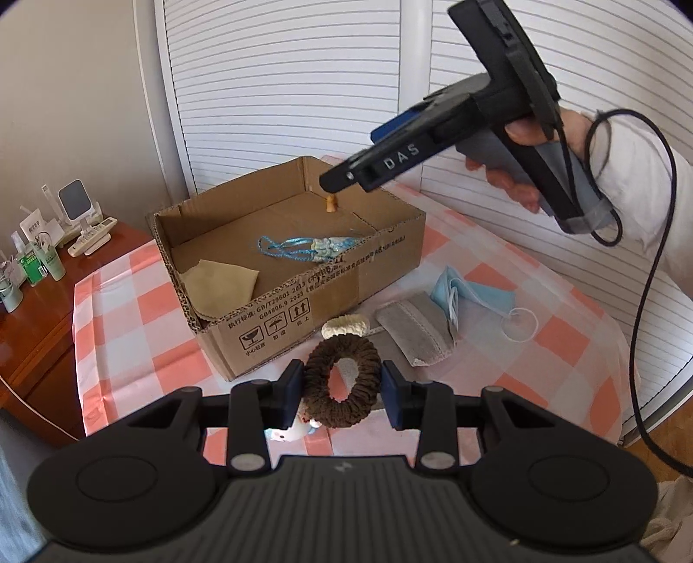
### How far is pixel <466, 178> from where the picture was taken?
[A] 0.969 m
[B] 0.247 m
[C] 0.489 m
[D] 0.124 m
C

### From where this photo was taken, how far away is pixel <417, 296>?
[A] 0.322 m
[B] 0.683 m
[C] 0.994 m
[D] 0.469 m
A

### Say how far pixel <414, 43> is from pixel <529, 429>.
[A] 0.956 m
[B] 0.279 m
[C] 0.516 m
C

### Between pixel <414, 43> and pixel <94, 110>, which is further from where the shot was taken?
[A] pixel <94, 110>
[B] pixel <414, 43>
A

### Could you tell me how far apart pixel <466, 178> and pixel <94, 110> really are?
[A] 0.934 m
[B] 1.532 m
A

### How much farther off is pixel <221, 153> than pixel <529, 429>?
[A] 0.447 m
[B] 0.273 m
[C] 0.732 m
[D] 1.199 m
C

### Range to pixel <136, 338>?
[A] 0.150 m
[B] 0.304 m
B

